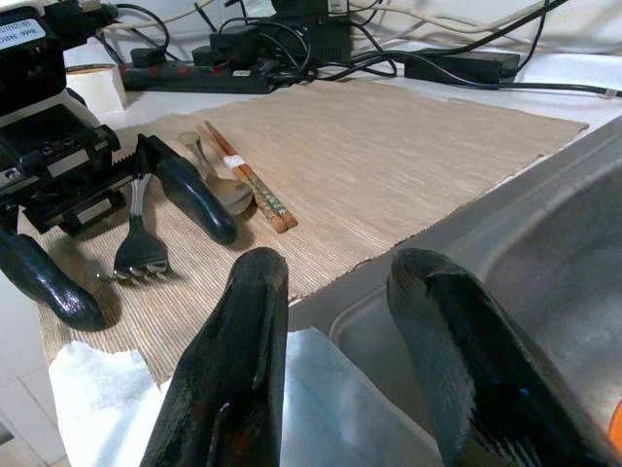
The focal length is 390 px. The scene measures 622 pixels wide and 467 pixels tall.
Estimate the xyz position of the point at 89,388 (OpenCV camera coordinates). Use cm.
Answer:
(-7.7, 5.7, 13.9)

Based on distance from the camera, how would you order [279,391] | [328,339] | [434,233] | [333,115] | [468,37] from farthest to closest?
[468,37]
[333,115]
[434,233]
[328,339]
[279,391]

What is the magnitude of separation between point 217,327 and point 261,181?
0.692ft

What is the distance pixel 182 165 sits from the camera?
215 mm

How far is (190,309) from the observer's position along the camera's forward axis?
17.1cm

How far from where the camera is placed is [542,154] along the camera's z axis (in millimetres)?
304

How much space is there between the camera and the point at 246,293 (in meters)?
0.077

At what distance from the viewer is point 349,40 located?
65.7 centimetres

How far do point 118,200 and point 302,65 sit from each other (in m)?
0.376

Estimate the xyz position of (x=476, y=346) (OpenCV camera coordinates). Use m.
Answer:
(0.027, 0.019, 0.064)

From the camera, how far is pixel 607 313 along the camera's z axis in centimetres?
35.6

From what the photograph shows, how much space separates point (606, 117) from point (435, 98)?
16.3 centimetres

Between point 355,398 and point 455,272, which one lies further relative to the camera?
point 355,398

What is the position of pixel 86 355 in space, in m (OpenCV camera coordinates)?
(-0.085, 0.050, 0.152)

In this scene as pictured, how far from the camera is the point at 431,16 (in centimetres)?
55.6

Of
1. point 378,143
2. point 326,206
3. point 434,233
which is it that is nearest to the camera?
point 434,233

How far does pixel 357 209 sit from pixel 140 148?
0.439ft

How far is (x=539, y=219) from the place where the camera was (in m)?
0.238

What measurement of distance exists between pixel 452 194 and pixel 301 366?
164mm

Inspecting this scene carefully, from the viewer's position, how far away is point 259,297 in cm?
7.5

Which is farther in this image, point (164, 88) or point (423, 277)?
point (164, 88)

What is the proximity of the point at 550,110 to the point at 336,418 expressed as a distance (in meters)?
0.401

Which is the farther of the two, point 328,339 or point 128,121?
point 128,121
